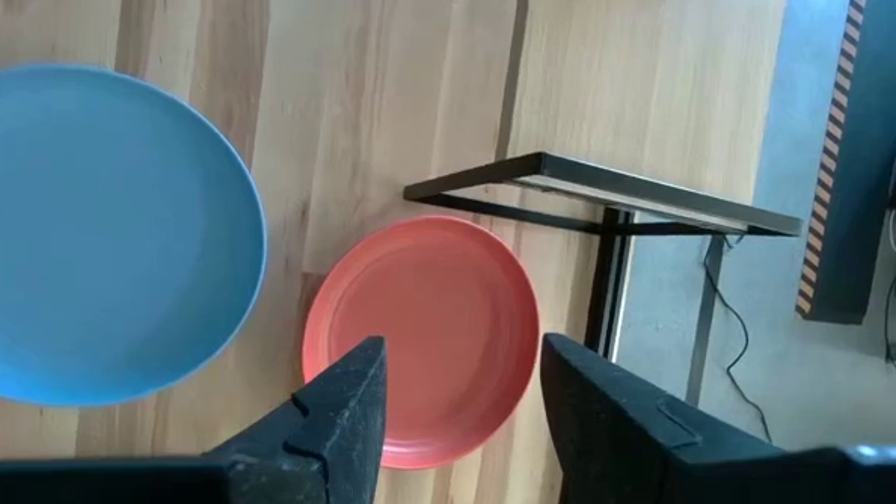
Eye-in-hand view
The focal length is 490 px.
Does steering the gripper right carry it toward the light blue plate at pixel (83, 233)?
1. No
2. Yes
1. No
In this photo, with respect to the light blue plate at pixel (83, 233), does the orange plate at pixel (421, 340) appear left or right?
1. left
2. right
2. right
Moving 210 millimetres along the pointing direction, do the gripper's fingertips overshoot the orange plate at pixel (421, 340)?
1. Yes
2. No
2. No
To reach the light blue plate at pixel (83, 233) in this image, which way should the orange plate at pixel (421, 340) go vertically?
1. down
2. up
2. up
